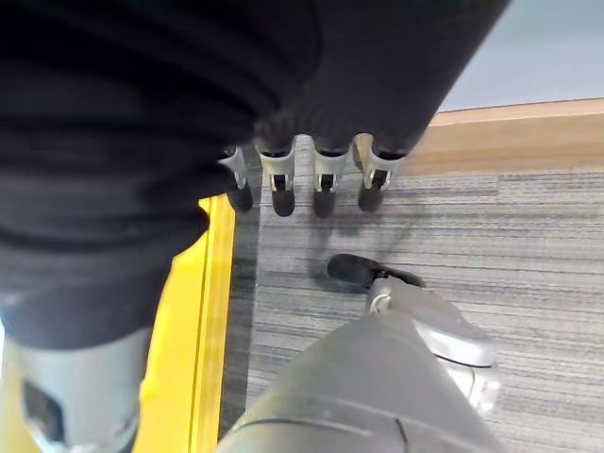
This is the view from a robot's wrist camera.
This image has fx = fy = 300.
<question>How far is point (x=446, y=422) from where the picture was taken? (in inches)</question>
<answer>3.3 inches</answer>
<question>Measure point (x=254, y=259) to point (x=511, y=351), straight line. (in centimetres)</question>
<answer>47.4 centimetres</answer>
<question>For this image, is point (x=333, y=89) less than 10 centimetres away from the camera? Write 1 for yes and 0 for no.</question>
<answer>1</answer>
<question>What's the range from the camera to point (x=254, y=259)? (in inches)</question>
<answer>23.8 inches</answer>
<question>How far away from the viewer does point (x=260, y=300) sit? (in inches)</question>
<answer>23.6 inches</answer>
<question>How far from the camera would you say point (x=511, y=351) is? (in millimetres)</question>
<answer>490 millimetres</answer>
